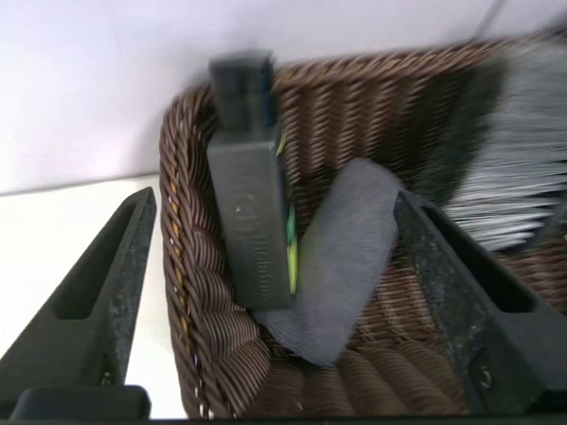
Do you think the green-handled brush @ (537, 147) or the grey cloth roll @ (341, 260) is closer to the camera?
green-handled brush
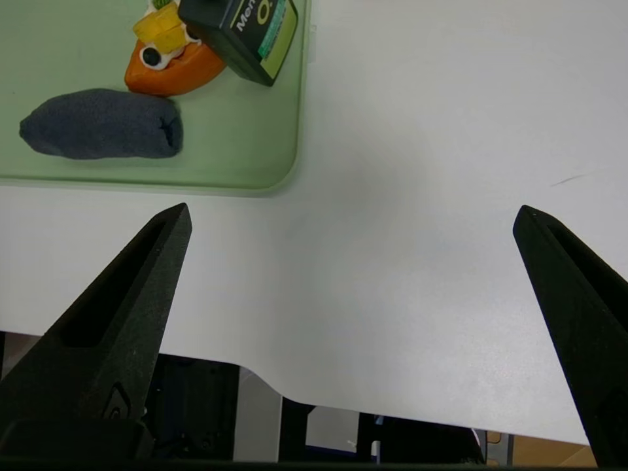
Do you think the black pump bottle @ (248, 32) or the spot at (367, 413) is closer to the camera?
black pump bottle @ (248, 32)
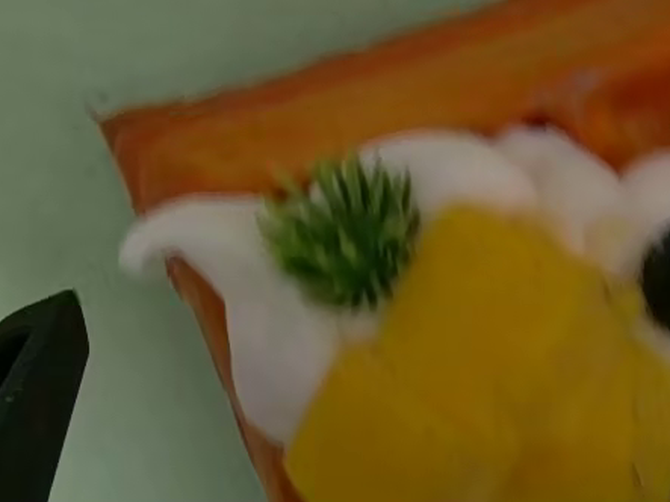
Do you think the spot at (141, 235) or the spot at (132, 288) is closer to the camera?
spot at (141, 235)
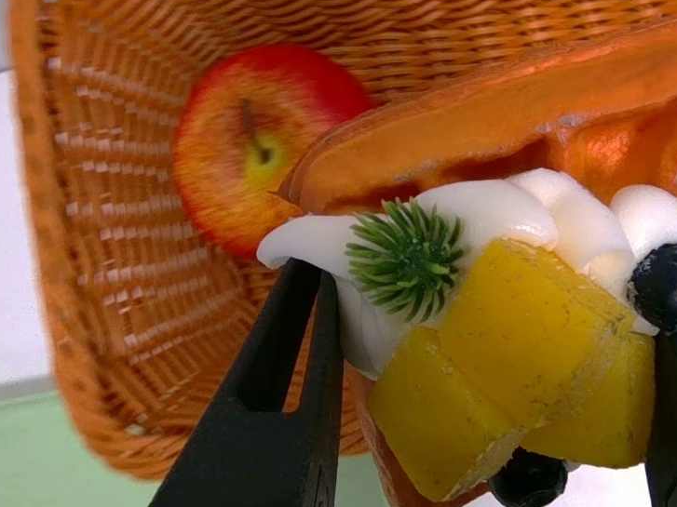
Do you think the spot at (10, 156) or the tart slice @ (515, 286) is closer to the camera?
tart slice @ (515, 286)
